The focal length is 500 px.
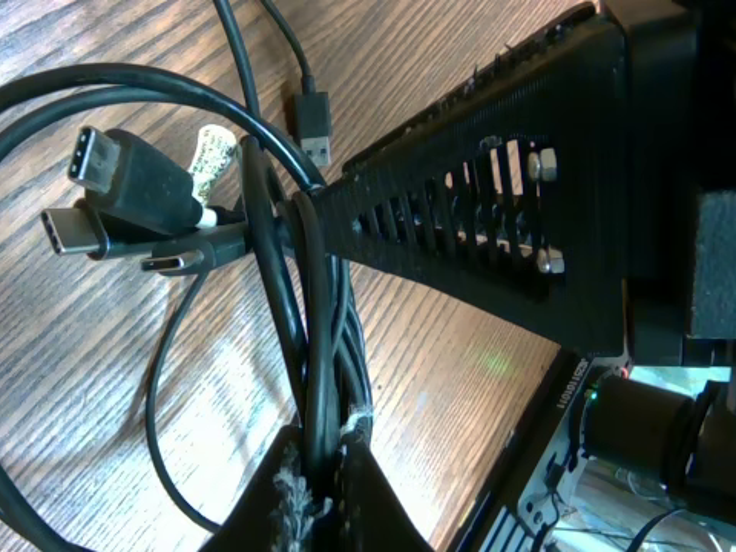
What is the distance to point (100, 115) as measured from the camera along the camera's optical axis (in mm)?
159

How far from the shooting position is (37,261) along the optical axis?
0.502 ft

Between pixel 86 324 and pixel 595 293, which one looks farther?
pixel 86 324

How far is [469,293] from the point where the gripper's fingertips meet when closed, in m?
0.052

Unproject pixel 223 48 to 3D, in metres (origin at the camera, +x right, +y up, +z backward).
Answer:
(-0.055, 0.086, -0.185)

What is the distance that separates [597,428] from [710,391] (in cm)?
7.0

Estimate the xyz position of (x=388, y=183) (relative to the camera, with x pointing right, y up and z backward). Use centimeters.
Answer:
(0.5, 2.2, -12.1)

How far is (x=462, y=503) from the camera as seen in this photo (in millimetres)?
342

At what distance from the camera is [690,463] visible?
11.81 inches

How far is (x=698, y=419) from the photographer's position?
310mm

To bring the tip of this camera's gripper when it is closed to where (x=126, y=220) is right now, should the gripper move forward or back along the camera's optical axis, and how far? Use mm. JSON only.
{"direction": "forward", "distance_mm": 20}

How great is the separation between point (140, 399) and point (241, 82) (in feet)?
0.415

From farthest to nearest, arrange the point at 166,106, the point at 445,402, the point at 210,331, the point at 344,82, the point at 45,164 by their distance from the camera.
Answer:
1. the point at 445,402
2. the point at 344,82
3. the point at 210,331
4. the point at 166,106
5. the point at 45,164

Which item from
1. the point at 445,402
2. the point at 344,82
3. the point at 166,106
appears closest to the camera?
the point at 166,106

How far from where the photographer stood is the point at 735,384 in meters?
0.095

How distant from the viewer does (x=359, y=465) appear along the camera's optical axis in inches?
2.99

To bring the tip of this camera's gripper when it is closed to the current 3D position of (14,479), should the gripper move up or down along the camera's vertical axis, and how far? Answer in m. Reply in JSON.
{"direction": "down", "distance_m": 0.034}

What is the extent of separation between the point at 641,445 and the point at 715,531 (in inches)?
2.11

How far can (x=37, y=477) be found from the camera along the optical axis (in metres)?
0.162

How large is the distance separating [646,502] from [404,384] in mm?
182

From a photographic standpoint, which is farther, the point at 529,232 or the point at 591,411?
the point at 591,411

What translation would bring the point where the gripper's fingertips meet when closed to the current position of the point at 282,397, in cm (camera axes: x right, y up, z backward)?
(-3.1, -2.2, -13.4)

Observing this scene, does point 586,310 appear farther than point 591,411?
No

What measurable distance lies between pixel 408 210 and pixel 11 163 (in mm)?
123

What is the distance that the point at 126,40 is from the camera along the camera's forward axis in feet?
0.530

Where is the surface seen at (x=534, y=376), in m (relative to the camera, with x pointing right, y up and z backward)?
(0.123, -0.075, -0.381)
